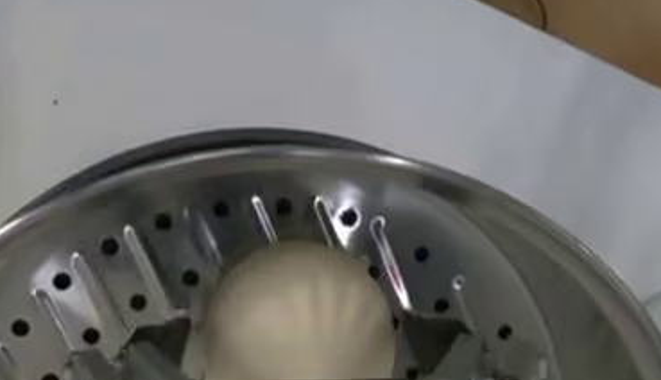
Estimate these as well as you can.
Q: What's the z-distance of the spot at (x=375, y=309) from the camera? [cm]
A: Around 23.0 cm.
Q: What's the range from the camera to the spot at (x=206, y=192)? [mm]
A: Looks like 228 mm.
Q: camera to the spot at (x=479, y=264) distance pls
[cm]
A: It's roughly 25.1 cm from the lens.
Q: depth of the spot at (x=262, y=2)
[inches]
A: 14.5 in.
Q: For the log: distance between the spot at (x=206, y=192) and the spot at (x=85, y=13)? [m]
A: It's about 0.188 m.
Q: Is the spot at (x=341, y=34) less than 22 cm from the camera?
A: nope
